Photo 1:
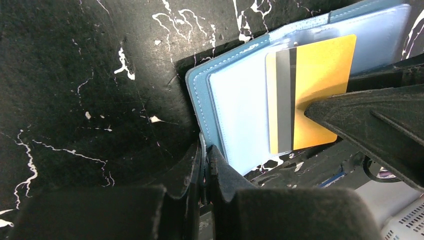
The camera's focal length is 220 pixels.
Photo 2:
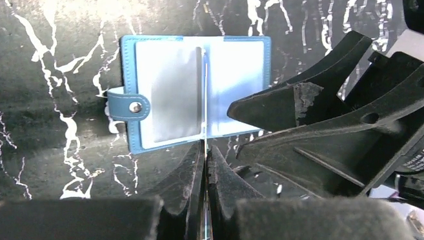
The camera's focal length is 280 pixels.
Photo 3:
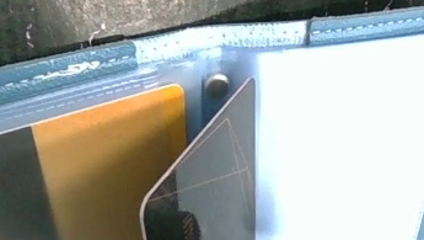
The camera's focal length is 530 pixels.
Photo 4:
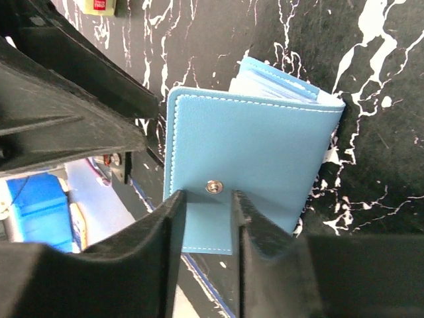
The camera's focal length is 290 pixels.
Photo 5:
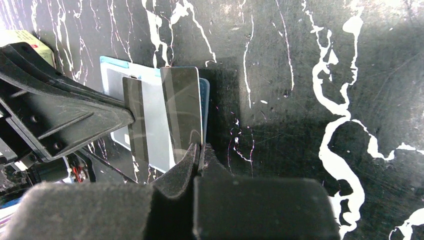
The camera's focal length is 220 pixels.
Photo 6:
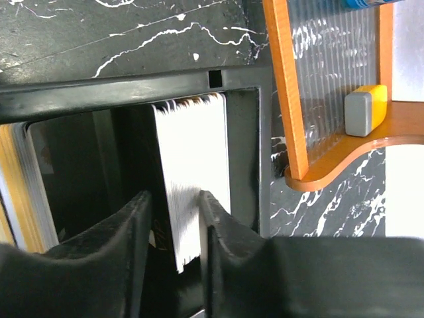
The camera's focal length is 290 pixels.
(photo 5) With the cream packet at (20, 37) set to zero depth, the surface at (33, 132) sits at -170 mm.
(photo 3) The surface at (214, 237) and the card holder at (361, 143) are 52 mm apart.
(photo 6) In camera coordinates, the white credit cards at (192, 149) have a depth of 141 mm.
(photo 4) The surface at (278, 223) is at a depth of 167 mm.
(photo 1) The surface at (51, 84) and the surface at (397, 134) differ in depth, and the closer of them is the surface at (51, 84).
